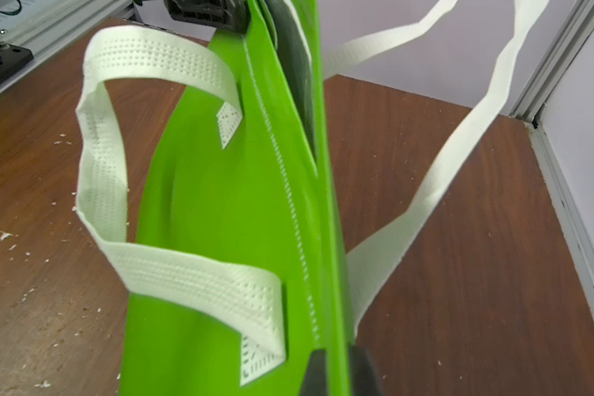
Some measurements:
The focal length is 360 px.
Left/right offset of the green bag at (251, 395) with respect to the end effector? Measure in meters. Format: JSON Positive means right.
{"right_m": -0.023}
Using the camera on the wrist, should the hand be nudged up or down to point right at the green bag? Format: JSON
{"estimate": "down"}
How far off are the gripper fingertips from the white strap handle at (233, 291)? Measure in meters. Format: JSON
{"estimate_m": 0.039}
